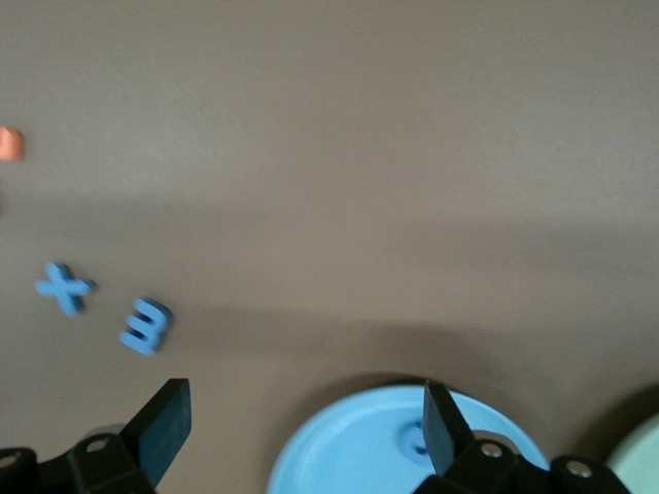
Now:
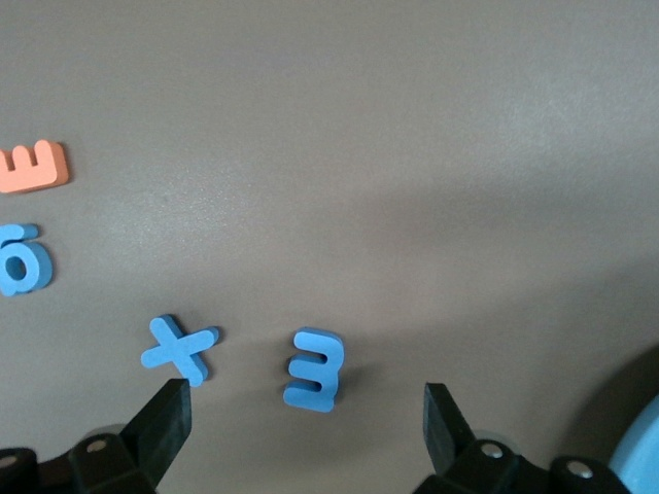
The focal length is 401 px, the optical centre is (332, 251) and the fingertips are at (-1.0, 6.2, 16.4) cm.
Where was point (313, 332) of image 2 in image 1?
[148, 303]
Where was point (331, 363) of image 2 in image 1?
[155, 326]
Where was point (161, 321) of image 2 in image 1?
[54, 266]
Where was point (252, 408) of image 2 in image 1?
[99, 339]
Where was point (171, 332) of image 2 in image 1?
[59, 276]
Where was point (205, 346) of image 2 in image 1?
[81, 291]
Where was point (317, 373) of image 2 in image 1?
[145, 329]
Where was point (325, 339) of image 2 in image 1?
[154, 309]
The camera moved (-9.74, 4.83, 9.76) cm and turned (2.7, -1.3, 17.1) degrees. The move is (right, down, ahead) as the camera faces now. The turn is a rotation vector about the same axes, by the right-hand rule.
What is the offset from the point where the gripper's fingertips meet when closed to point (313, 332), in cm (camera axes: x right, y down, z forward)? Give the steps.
Match in image 1: (148, 303)
Lens distortion: small
Without the rotation = (148, 303) rotated by (-2.7, 1.3, -17.1) degrees = (183, 372)
Disparity in x = 183 − 313 = -130 px
Pixels from centre = 183 − 332 = -149 px
Depth = (focal length × move right − pixels from centre × move ahead) ÷ disparity = (401 × (-9.74) − (-149) × 9.76) ÷ (-130) = (-3905.74 − (-1454.24)) ÷ (-130) = -2451.5 ÷ (-130) = 18.9 cm
Right of the camera = (x − centre x) × depth ÷ focal length = (313 − 332) × 18.9 ÷ 401 = -0.9 cm
Down from the camera = (y − centre y) × depth ÷ focal length = (332 − 251) × 18.9 ÷ 401 = 3.8 cm
Offset = (right, down, depth) − fingertips = (-0.9, 3.8, 18.9) − (-1.0, 6.2, 16.4) = (0.1, -2.4, 2.5) cm
Between the fingers? no
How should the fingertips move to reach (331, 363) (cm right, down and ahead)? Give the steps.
Match in image 1: (155, 326)
Lens distortion: small
Without the rotation = (155, 326) rotated by (-2.7, 1.3, -17.1) degrees = (196, 393)
Disparity in x = 196 − 331 = -135 px
Pixels from centre = 196 − 332 = -136 px
Depth = (focal length × move right − pixels from centre × move ahead) ÷ disparity = (401 × (-9.74) − (-136) × 9.76) ÷ (-135) = (-3905.74 − (-1327.36)) ÷ (-135) = -2578.38 ÷ (-135) = 19.1 cm
Right of the camera = (x − centre x) × depth ÷ focal length = (331 − 332) × 19.1 ÷ 401 = 0.0 cm
Down from the camera = (y − centre y) × depth ÷ focal length = (363 − 251) × 19.1 ÷ 401 = 5.3 cm
Offset = (right, down, depth) − fingertips = (0.0, 5.3, 19.1) − (-1.0, 6.2, 16.4) = (1.0, -0.9, 2.7) cm
Between the fingers? no
